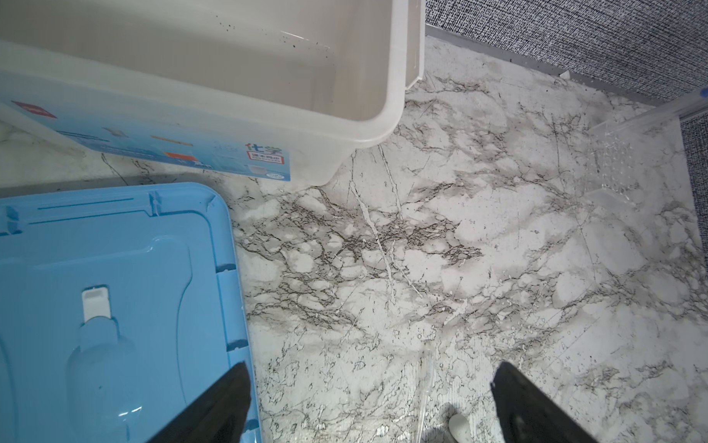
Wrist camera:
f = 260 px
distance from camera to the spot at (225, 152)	229 millimetres
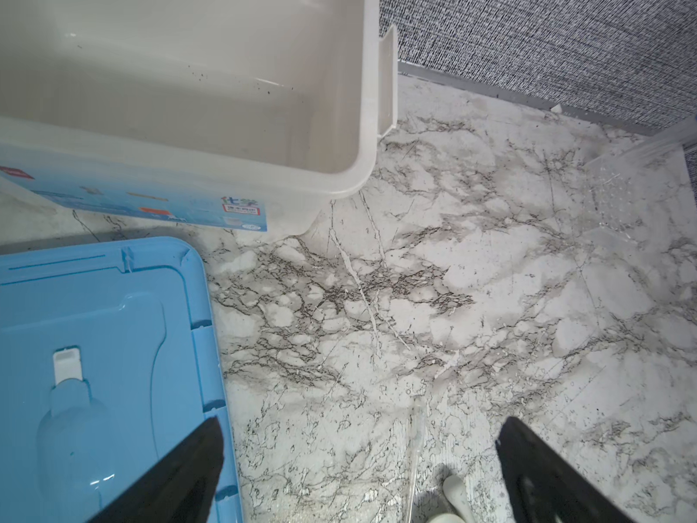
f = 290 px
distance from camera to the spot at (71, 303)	278 millimetres
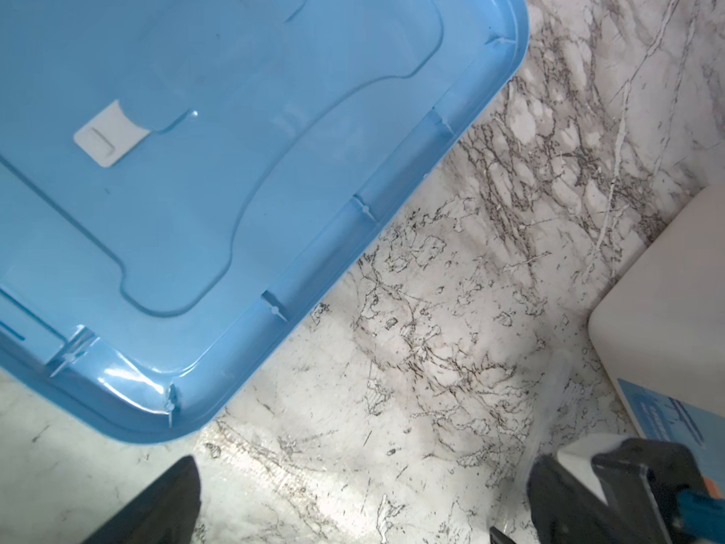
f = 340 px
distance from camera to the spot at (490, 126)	237 millimetres
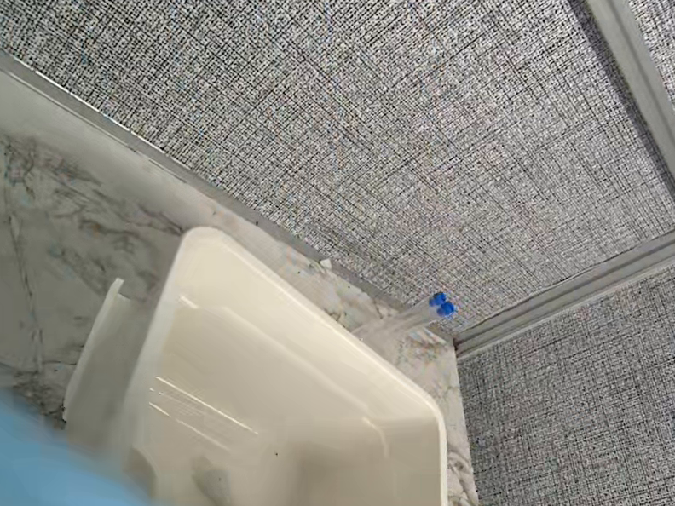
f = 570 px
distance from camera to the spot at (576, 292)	981 millimetres
